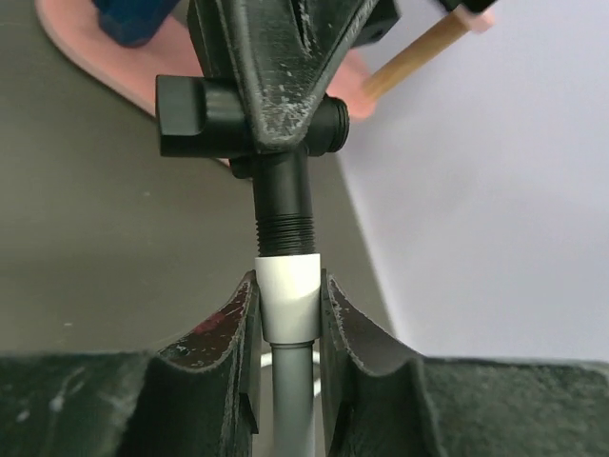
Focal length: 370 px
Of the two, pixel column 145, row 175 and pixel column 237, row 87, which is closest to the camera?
pixel column 237, row 87
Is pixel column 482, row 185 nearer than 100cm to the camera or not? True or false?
true
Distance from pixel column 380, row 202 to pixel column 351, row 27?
approx. 63cm
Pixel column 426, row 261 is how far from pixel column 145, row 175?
approx. 49cm
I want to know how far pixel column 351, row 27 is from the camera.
approx. 12cm
